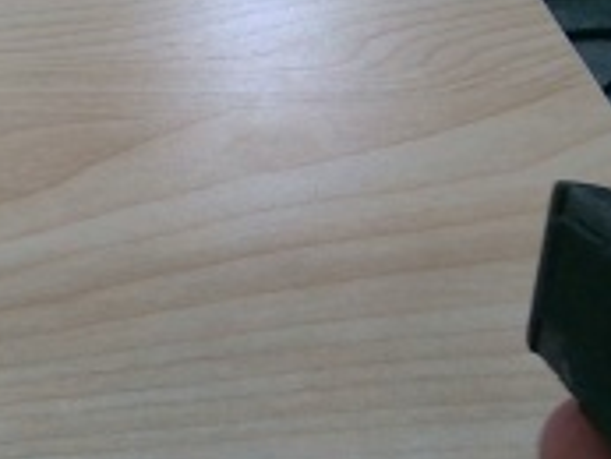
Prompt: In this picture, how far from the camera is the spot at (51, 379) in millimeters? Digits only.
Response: 136

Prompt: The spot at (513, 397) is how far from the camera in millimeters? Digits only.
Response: 140

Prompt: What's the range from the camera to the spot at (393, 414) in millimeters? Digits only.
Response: 136

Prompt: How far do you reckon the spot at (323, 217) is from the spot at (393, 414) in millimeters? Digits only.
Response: 45

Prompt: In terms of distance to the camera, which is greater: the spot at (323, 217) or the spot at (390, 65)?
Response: spot at (390, 65)

